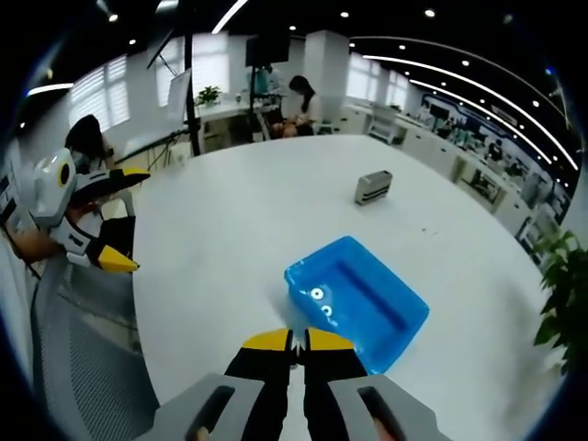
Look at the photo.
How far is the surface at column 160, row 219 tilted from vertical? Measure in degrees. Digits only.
90
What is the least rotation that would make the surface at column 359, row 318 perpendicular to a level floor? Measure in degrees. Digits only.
89
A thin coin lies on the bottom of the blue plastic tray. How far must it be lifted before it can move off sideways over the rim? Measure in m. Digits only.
0.051
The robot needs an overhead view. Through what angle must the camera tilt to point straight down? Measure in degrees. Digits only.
50
